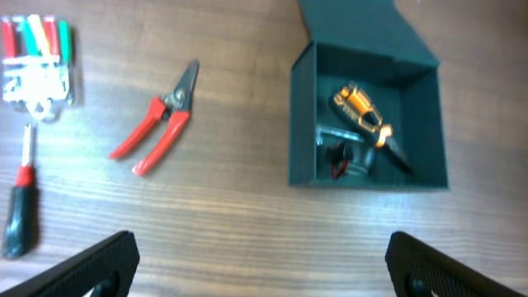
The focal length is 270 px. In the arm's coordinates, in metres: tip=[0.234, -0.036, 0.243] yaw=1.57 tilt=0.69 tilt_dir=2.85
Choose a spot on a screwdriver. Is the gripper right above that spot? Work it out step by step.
Screwdriver: at (21, 227)
Going straight down, the gripper lands at: (215, 213)
Offset right in the picture: about -0.202 m
Offset up in the picture: about -0.014 m
Picture right, in the arm's axes = (cos(yaw), sin(yaw)) = (cos(1.57), sin(1.57)) = (0.001, 1.000)
Picture up, in the arm's axes = (-sin(yaw), cos(yaw)) = (-1.000, 0.001)
Move = offset right * picture right + offset up * picture up = -0.202 * (0.001, 1.000) + (-0.014) * (-1.000, 0.001) = (0.014, -0.202) m
Target = tip + move = (0.234, -0.036) + (0.014, -0.202) = (0.248, -0.238) m
Length of the move = sqrt(0.014^2 + (-0.202)^2) = 0.202 m
Lined up (within 0.02 m)? 0.202 >= 0.02, so no
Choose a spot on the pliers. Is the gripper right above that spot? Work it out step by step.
Pliers: at (169, 107)
Going straight down, the gripper lands at: (215, 213)
Offset right in the picture: about -0.065 m
Offset up in the picture: about 0.132 m
Picture right, in the arm's axes = (cos(yaw), sin(yaw)) = (cos(1.57), sin(1.57)) = (0.001, 1.000)
Picture up, in the arm's axes = (-sin(yaw), cos(yaw)) = (-1.000, 0.001)
Move = offset right * picture right + offset up * picture up = -0.065 * (0.001, 1.000) + 0.132 * (-1.000, 0.001) = (-0.132, -0.065) m
Target = tip + move = (0.234, -0.036) + (-0.132, -0.065) = (0.102, -0.101) m
Length of the move = sqrt((-0.132)^2 + (-0.065)^2) = 0.147 m
Lined up (within 0.02 m)? 0.147 >= 0.02, so no
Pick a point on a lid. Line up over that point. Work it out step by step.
Lid: at (364, 25)
Going straight down, the gripper lands at: (215, 213)
Offset right in the picture: about 0.200 m
Offset up in the picture: about 0.270 m
Picture right, in the arm's axes = (cos(yaw), sin(yaw)) = (cos(1.57), sin(1.57)) = (0.001, 1.000)
Picture up, in the arm's axes = (-sin(yaw), cos(yaw)) = (-1.000, 0.001)
Move = offset right * picture right + offset up * picture up = 0.200 * (0.001, 1.000) + 0.270 * (-1.000, 0.001) = (-0.270, 0.200) m
Target = tip + move = (0.234, -0.036) + (-0.270, 0.200) = (-0.036, 0.164) m
Length of the move = sqrt((-0.270)^2 + 0.200^2) = 0.336 m
Lined up already (within 0.02 m)? 0.336 >= 0.02, so no
